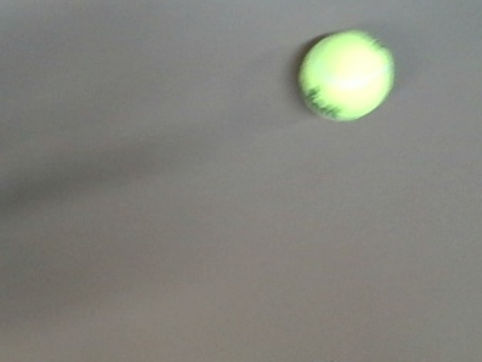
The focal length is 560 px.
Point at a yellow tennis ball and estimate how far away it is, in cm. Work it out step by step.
Pixel: (348, 69)
Edge pixels: (299, 75), (392, 75)
Size in pixels = 392 - 299 = 93 px
Real size ~ 7.0 cm
Depth = focal length * real size / size in pixels = 560 * 7.0 / 93 = 42.2 cm
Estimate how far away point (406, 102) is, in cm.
48.5
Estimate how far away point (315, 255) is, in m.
0.536
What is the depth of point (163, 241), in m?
0.518
